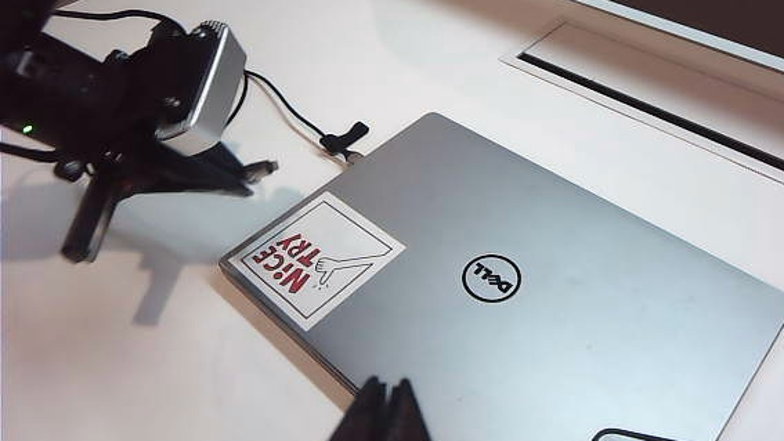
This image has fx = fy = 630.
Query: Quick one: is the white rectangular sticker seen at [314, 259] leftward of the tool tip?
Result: Yes
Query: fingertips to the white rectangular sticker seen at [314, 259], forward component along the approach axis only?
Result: 28.1 cm
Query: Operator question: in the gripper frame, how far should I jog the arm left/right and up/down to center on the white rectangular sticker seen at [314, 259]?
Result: 9.4 cm to the left and 21.2 cm down
